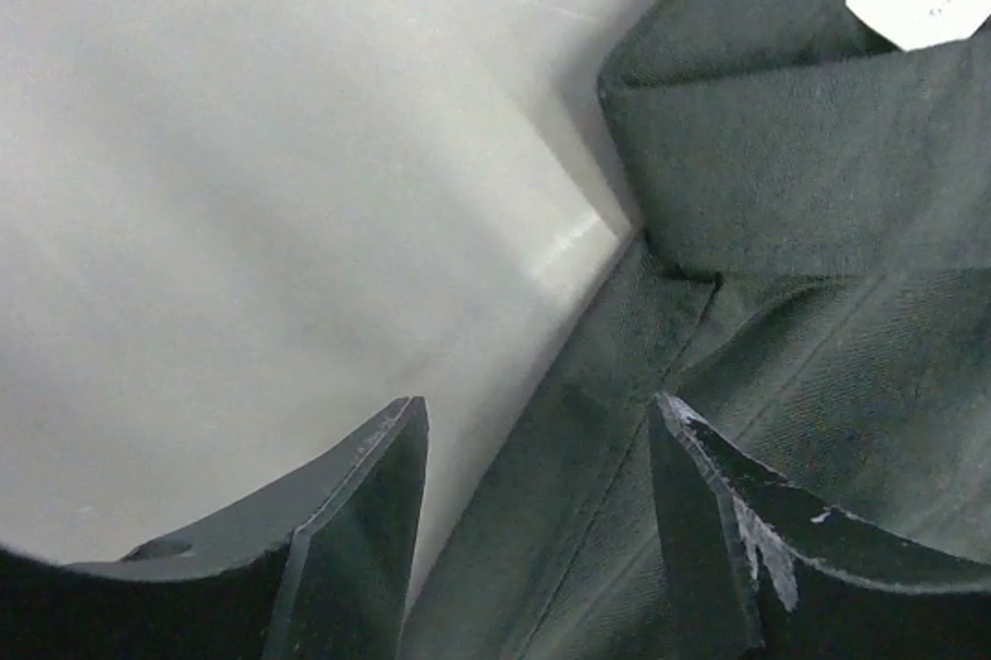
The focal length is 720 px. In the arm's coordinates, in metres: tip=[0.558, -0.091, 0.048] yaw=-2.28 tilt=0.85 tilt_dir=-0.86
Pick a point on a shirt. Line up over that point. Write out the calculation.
Shirt: at (850, 281)
Spot straight below the gripper: (524, 405)
Error right in the image ~ 0.081 m
Error up in the image ~ 0.029 m
Image right, in the arm's axes = (cos(yaw), sin(yaw)) = (cos(-2.28), sin(-2.28)) = (-0.651, -0.759)
Image up, in the arm's axes = (-sin(yaw), cos(yaw)) = (0.759, -0.651)
Move = error right * image right + error up * image up = 0.081 * (-0.651, -0.759) + 0.029 * (0.759, -0.651) = (-0.031, -0.080) m
Goal = tip + move = (0.558, -0.091) + (-0.031, -0.080) = (0.527, -0.171) m
Distance to move = sqrt((-0.031)**2 + (-0.080)**2) = 0.086 m
Lined up to begin with (within 0.02 m)? 0.086 >= 0.02, so no
